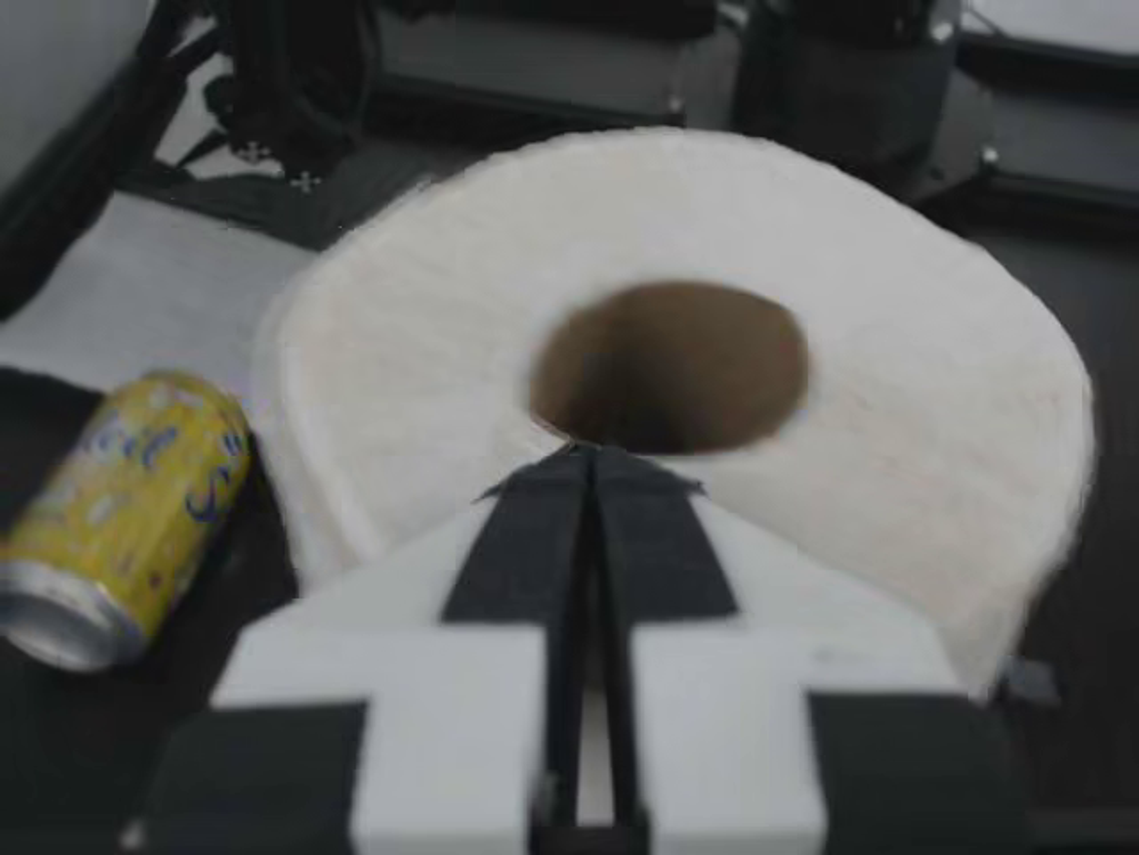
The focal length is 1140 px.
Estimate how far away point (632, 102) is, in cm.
70.1
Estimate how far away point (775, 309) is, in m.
0.198
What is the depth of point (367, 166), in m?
0.635
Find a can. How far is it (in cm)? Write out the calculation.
Position in the image: (104, 551)
Edge pixels: (34, 655), (213, 387)
Span in the image = √((213 - 34)² + (655 - 387)²) = 322 px
Actual span ≈ 12.0 cm
Distance from the camera = focal length × actual span / span in the image = 1140 × 12.0 / 322 = 42.5 cm
